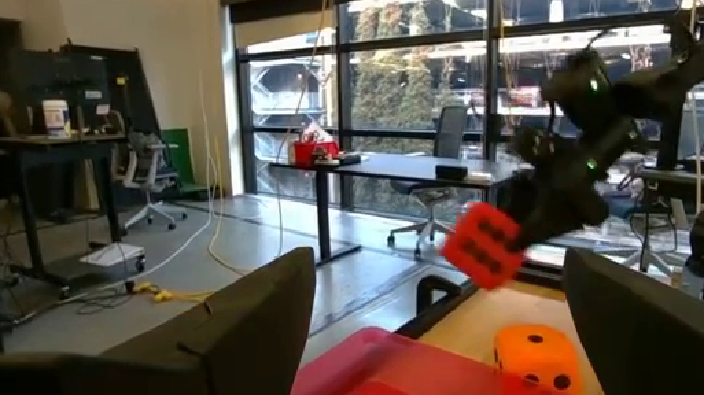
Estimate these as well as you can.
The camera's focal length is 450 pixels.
**Looking at the picture, what's the actual width of the red die? [millimetres] Number only.**
85

**How far away does the red die sit from the point where this was shot? [millimetres] Number only.**
503

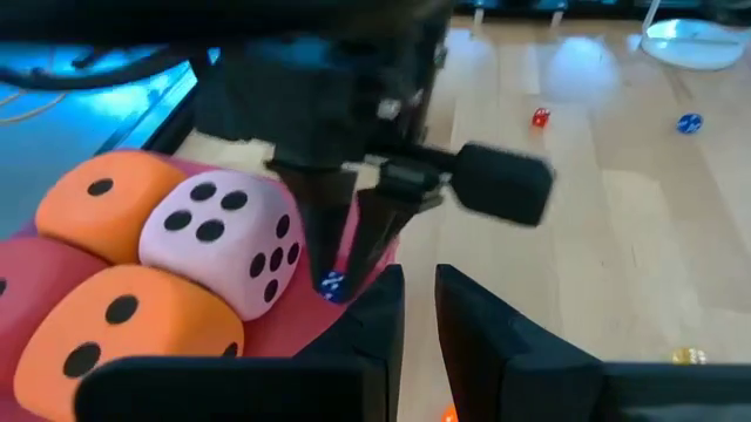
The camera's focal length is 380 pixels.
**Looking at the picture, what's the actual width of the pale pink die seen at (x=223, y=229)? [millimetres] Number only.**
101

**How far away does the orange die seen at (x=100, y=201) sit from the point where this was shot? [millimetres] Number only.**
257

